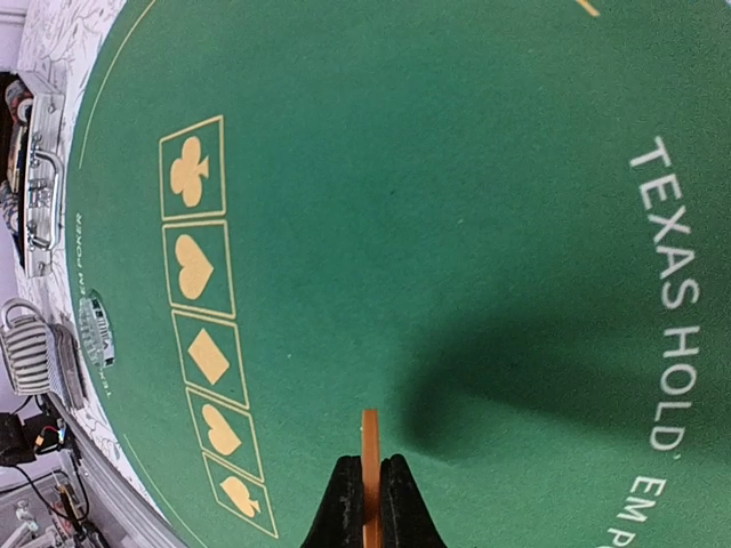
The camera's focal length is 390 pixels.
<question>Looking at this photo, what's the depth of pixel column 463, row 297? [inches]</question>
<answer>4.3 inches or so.</answer>
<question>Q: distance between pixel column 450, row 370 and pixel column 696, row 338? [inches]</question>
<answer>About 2.9 inches, straight-line.</answer>
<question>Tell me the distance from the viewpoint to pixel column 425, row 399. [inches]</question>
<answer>Estimated at 4.7 inches.</answer>
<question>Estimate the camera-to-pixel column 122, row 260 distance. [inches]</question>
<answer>That's 8.6 inches.</answer>
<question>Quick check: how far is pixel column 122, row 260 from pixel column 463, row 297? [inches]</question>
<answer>I'd say 8.5 inches.</answer>
